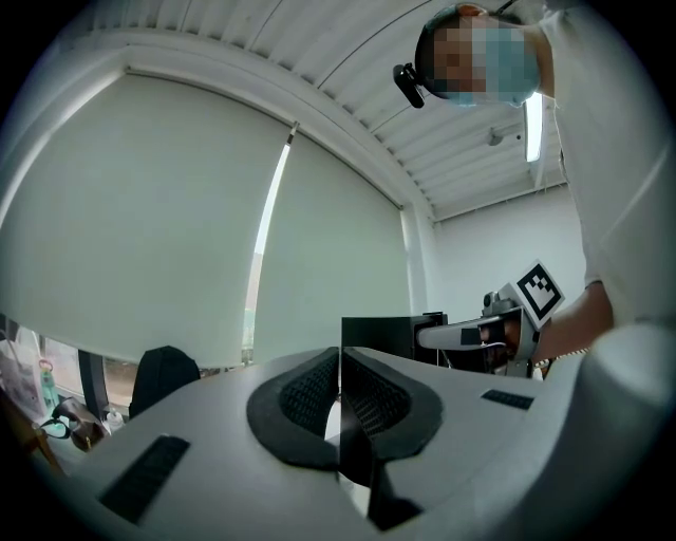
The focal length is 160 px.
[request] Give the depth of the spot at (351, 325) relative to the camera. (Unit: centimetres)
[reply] 71.5 cm.
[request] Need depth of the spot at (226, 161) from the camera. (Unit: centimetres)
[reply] 70.2 cm.
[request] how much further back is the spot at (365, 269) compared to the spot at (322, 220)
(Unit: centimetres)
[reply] 24.2 cm.
